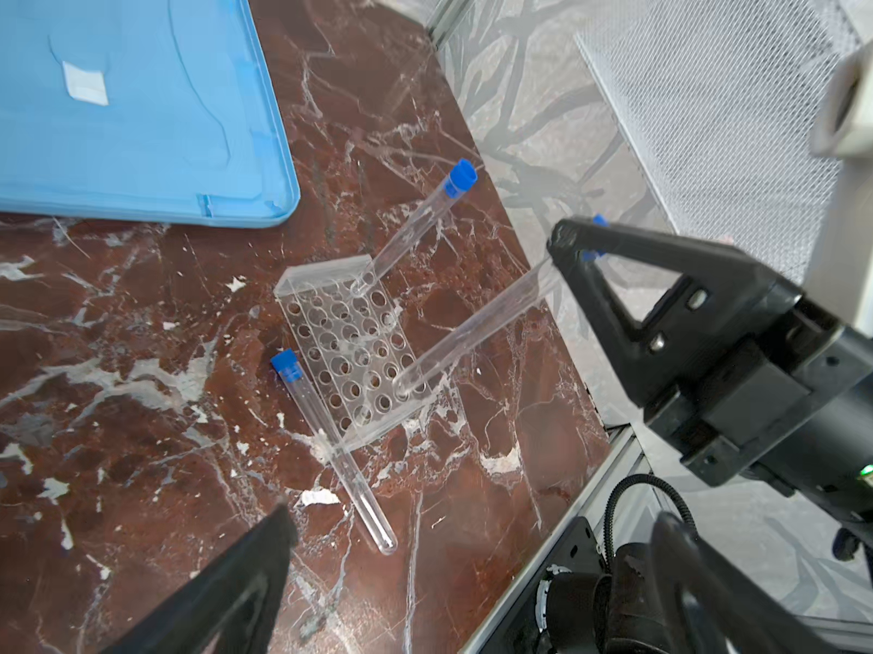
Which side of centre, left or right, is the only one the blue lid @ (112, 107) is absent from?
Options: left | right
right

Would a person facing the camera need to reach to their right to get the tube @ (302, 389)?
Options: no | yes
yes

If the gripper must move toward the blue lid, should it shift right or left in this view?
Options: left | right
left

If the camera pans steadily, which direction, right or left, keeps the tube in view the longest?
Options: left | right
left

